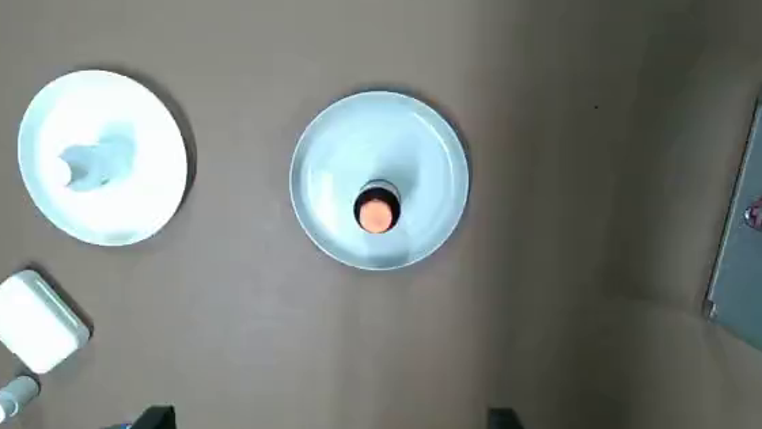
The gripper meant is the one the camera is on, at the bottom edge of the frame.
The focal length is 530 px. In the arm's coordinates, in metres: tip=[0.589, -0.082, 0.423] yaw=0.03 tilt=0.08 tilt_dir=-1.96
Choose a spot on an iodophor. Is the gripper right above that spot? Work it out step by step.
Iodophor: pixel (378, 208)
Spot straight below the gripper: (371, 230)
Error right in the picture: about 0.007 m
Error up in the picture: about 0.020 m
Picture right, in the arm's axes = (cos(yaw), sin(yaw)) = (cos(0.03), sin(0.03)) = (1.000, 0.030)
Picture up, in the arm's axes = (-sin(yaw), cos(yaw)) = (-0.030, 1.000)
Move = error right * picture right + error up * picture up = 0.007 * (1.000, 0.030) + 0.020 * (-0.030, 1.000) = (0.006, 0.020) m
Goal = tip + move = (0.589, -0.082) + (0.006, 0.020) = (0.595, -0.062) m
Distance to move = sqrt(0.006^2 + 0.020^2) = 0.021 m
Lined up (within 0.02 m)? 0.021 >= 0.02, so no
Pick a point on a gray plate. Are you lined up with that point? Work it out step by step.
Gray plate: pixel (429, 137)
Spot straight below the gripper: (371, 230)
Error right in the picture: about 0.058 m
Error up in the picture: about 0.080 m
Picture right, in the arm's axes = (cos(yaw), sin(yaw)) = (cos(0.03), sin(0.03)) = (1.000, 0.030)
Picture up, in the arm's axes = (-sin(yaw), cos(yaw)) = (-0.030, 1.000)
Move = error right * picture right + error up * picture up = 0.058 * (1.000, 0.030) + 0.080 * (-0.030, 1.000) = (0.056, 0.082) m
Goal = tip + move = (0.589, -0.082) + (0.056, 0.082) = (0.645, 0.000) m
Distance to move = sqrt(0.056^2 + 0.082^2) = 0.099 m
Lined up (within 0.02 m)? 0.099 >= 0.02, so no
